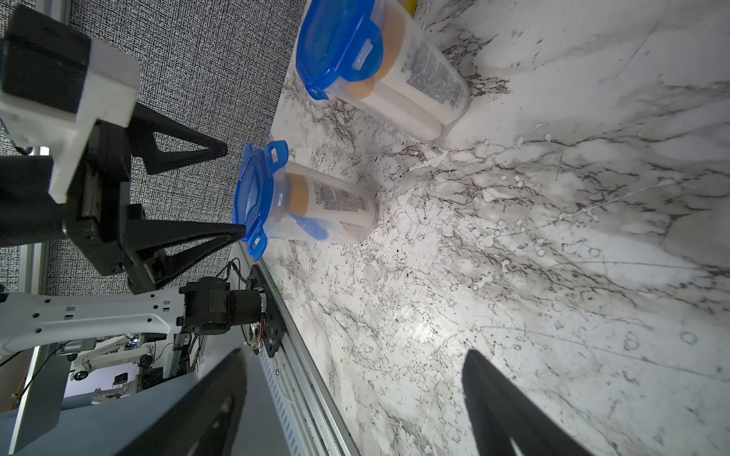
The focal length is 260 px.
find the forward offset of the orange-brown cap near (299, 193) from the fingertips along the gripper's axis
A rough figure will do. 16 centimeters
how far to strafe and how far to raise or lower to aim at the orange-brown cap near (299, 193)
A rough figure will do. 5 centimeters left and 0 centimeters up
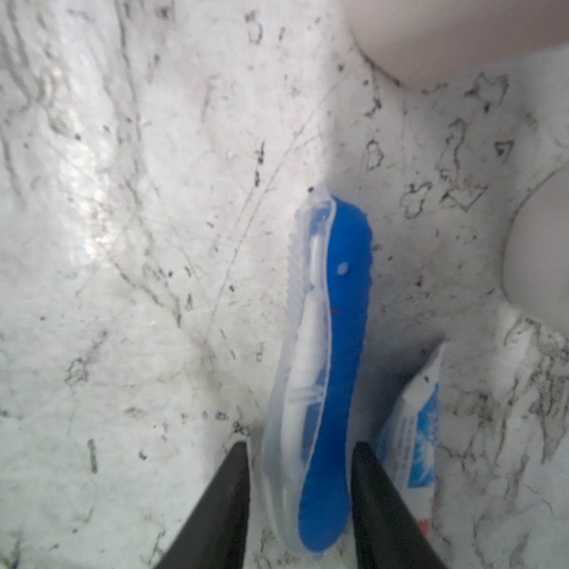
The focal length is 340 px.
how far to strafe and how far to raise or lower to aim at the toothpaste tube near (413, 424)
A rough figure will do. 3 centimeters right and 1 centimeter up
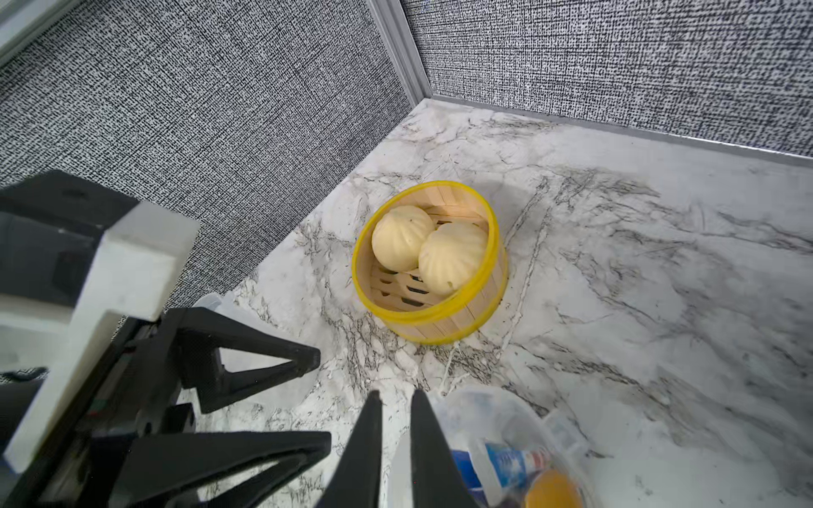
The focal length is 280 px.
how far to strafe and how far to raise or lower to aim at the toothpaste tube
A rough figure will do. 5 centimeters right and 4 centimeters down
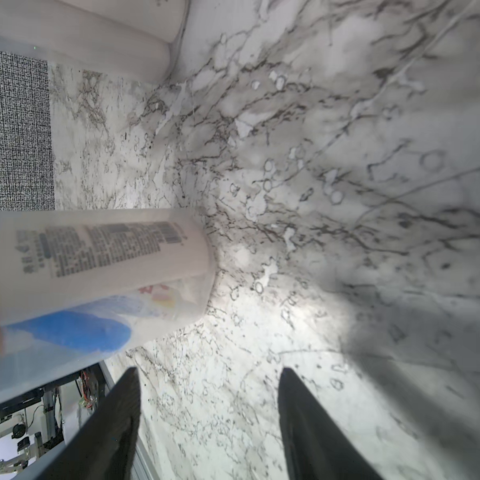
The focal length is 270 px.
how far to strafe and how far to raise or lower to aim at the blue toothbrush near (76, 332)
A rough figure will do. 6 centimeters left and 0 centimeters up
